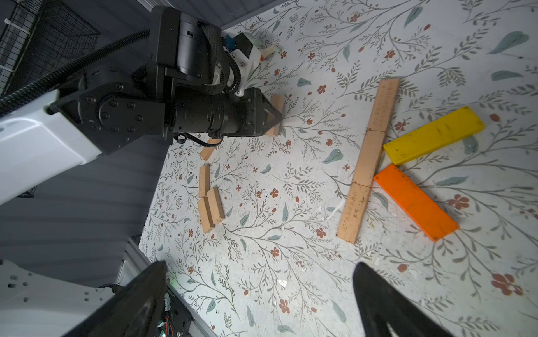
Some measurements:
What's the forward offset of the orange block near (410,197) from the fingertips along the tool axis? Round it.
=> around 13 centimetres
What's the forward offset of the yellow block near (460,124) from the fingertips along the tool axis? Round it.
=> around 15 centimetres
sideways offset the orange block near (410,197) vs gripper
Round it.
=> right 18 centimetres
Is the target, the yellow block near (460,124), left or right of where the fingers are?
=> right
